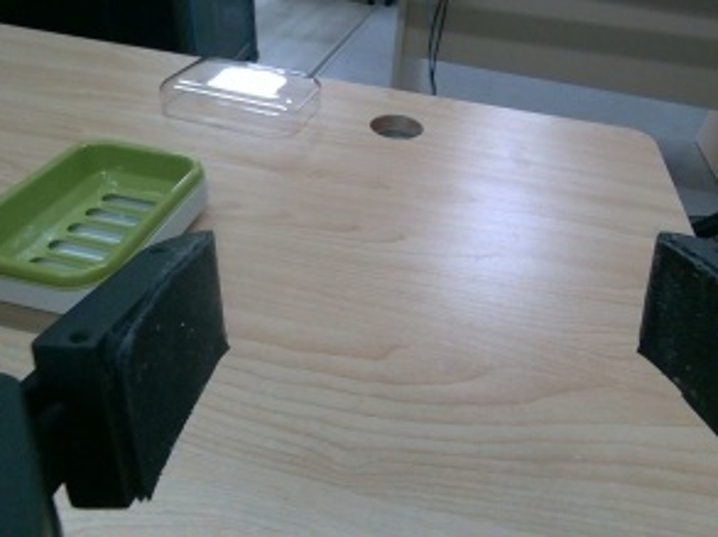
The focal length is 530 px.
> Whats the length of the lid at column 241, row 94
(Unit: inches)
5.3 in
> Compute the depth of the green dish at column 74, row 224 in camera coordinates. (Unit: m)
0.328 m
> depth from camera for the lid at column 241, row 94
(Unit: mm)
456 mm
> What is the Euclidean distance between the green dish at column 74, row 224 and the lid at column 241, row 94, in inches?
7.2 in
